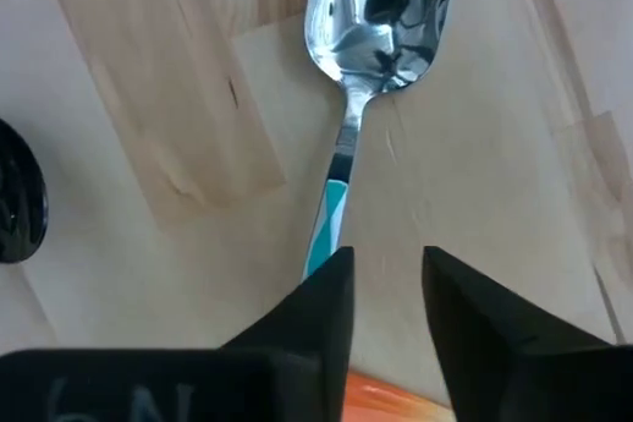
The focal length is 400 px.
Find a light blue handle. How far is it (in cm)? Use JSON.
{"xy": [325, 240], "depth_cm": 12.4}
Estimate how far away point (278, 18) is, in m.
0.124
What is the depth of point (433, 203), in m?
0.131
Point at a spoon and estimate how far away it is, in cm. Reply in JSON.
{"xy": [7, 181], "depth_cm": 10.9}
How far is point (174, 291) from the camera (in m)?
0.127
